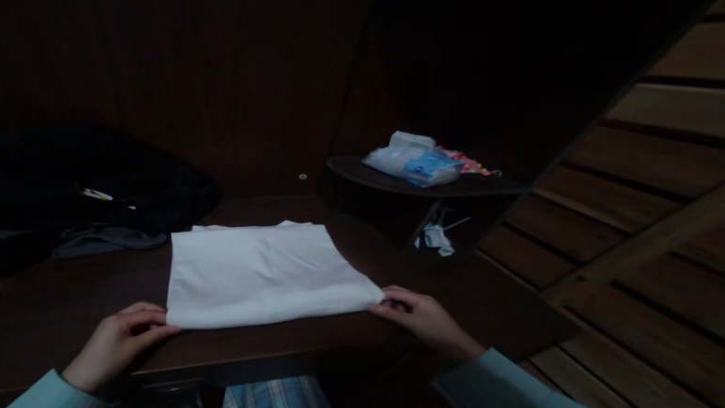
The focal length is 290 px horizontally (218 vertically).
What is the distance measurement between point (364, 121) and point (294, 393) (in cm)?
65.8

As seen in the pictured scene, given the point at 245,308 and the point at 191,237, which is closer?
the point at 245,308

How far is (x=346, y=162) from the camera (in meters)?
0.633

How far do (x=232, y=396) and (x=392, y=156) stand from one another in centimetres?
62.0

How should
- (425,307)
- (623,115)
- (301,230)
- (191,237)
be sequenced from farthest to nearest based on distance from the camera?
(623,115) > (301,230) > (191,237) > (425,307)

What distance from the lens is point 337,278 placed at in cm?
38.8

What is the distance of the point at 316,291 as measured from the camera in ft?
1.137

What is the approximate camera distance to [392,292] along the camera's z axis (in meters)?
0.389

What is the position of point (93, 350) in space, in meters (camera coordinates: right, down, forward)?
(-0.242, 0.185, 0.194)

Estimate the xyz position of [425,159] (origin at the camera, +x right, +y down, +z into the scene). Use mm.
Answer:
(96, -97, 574)

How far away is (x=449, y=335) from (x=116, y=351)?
0.335 meters

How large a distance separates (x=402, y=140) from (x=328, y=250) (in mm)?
322

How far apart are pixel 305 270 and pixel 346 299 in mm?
76

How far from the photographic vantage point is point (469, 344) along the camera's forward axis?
1.130 feet

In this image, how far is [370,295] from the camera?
0.377 metres

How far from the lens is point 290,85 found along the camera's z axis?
1.837ft

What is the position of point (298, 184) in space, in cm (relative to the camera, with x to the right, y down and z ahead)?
(-14.5, -6.2, 67.9)

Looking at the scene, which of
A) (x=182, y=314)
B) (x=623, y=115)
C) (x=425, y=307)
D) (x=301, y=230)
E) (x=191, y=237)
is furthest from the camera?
(x=623, y=115)

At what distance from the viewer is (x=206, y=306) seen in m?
0.283

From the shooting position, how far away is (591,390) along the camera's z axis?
0.835m

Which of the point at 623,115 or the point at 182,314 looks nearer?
the point at 182,314

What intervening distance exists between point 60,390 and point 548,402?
42.8 centimetres
